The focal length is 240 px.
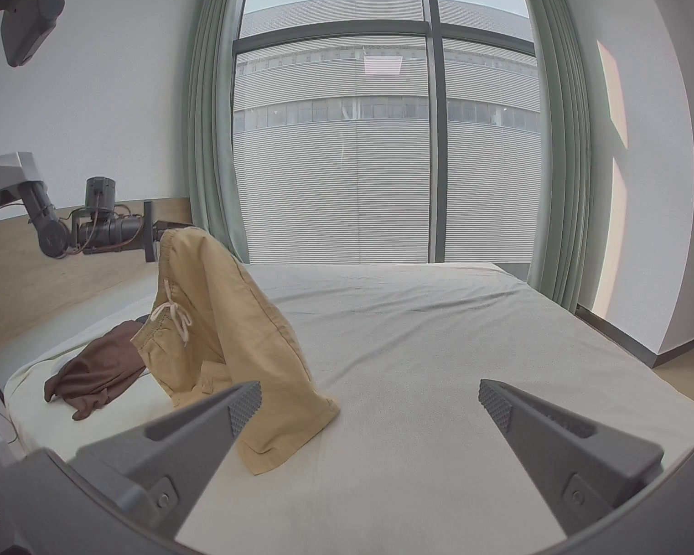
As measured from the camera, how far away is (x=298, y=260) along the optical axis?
1.659m

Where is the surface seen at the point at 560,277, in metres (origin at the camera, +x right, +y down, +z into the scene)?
(1.457, 0.022, 1.239)

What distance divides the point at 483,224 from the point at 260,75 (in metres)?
1.865

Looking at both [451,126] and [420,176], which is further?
[420,176]

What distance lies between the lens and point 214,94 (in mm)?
1168

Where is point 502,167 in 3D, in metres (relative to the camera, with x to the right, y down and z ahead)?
(0.994, -0.703, 1.228)

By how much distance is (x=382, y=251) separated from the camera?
62.90 inches

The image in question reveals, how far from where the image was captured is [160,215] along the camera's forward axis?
45.63 inches

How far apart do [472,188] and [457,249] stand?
0.404 m

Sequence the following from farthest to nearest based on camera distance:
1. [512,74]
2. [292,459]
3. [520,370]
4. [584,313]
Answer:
1. [584,313]
2. [512,74]
3. [520,370]
4. [292,459]

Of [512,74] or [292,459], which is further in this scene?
[512,74]

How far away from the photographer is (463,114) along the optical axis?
117.0 centimetres

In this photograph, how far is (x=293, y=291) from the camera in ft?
3.479

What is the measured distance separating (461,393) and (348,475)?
0.280 metres

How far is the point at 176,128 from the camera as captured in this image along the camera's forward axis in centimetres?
120.9

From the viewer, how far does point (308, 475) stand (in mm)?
307

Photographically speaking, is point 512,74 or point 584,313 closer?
point 512,74

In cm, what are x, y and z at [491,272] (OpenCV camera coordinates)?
(81.8, -2.4, 119.2)

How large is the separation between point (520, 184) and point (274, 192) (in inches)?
65.43

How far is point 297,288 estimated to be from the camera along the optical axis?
1094mm

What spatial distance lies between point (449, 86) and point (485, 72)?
12.27 inches

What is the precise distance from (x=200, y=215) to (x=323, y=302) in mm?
1092

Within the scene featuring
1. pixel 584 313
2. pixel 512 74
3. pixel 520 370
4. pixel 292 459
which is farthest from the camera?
pixel 584 313
